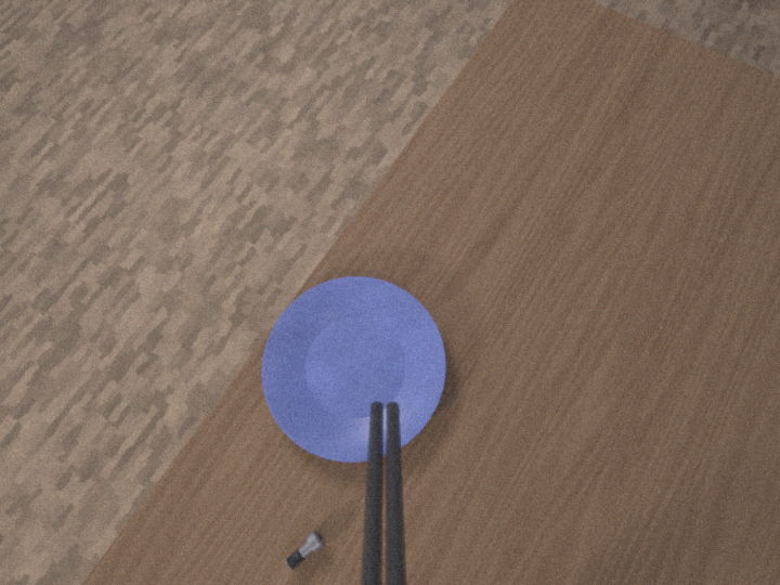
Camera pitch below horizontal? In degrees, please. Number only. 72
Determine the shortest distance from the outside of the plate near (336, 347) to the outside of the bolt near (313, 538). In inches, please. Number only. 2.5
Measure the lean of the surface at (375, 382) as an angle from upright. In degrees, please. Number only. 90
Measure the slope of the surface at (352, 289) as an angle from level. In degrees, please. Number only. 25
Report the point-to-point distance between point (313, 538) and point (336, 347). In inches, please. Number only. 7.0
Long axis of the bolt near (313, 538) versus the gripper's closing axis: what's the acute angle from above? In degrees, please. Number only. 39
